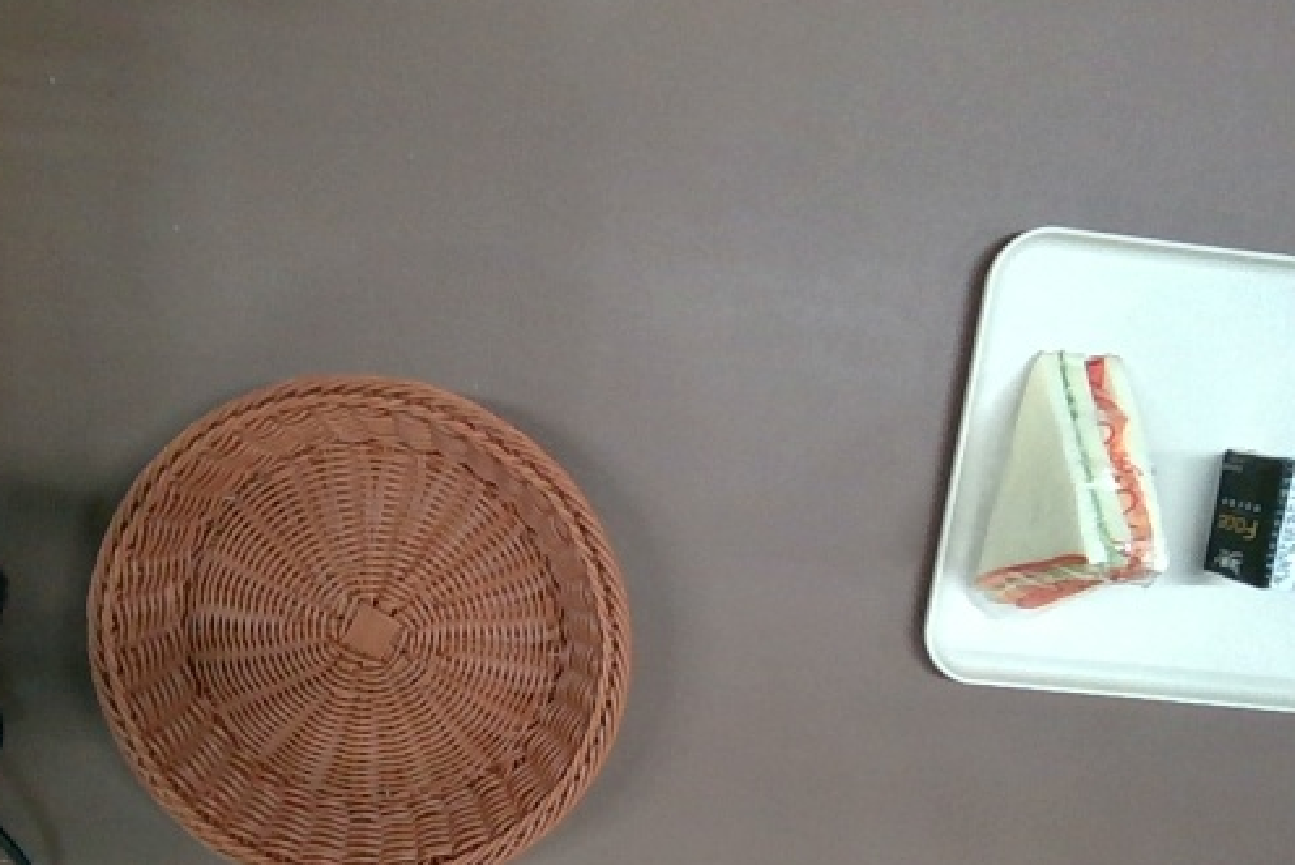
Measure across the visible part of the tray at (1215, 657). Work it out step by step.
Physical span: about 27.1 cm
Edge pixels: (1169, 702), (1210, 249)
Apparent span = sqrt((1210 - 1169)^2 + (702 - 249)^2) = 455 px
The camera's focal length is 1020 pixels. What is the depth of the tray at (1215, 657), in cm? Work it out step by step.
Distance = focal length * physical span / apparent span = 1020 * 27.1 / 455 = 60.8 cm
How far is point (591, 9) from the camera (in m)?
0.53
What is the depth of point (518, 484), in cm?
54.8
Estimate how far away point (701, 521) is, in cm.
59.6
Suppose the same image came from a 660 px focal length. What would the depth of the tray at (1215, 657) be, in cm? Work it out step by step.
Distance = focal length * physical span / apparent span = 660 * 27.1 / 455 = 39.3 cm
